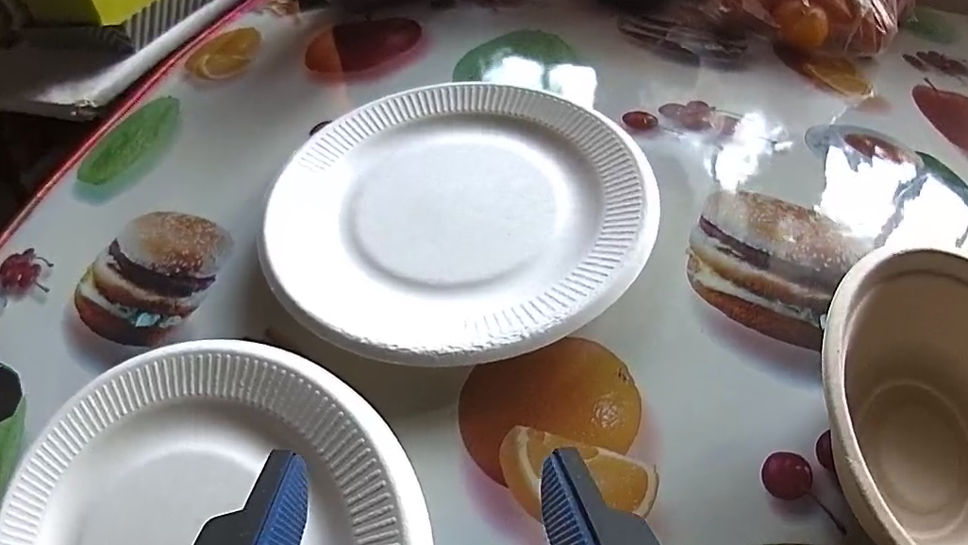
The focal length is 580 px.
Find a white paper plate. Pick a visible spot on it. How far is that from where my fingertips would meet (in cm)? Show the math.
Where the fingertips would meet: at (424, 472), depth ≈ 12.9 cm
White paper plate: at (455, 222), depth ≈ 25.2 cm
Forward = object depth − fingertip depth = 25.2 − 12.9 = 12.3 cm
Right of the fingertips ≈ 1.5 cm
Down from the fingertips ≈ -7.6 cm
Straight-line distance = √(forward² + right² + down²) = √(12.3² + 1.5² + (-7.6)²) = 14.5 cm
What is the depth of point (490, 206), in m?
0.255
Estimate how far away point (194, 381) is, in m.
0.214
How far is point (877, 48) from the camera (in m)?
0.287
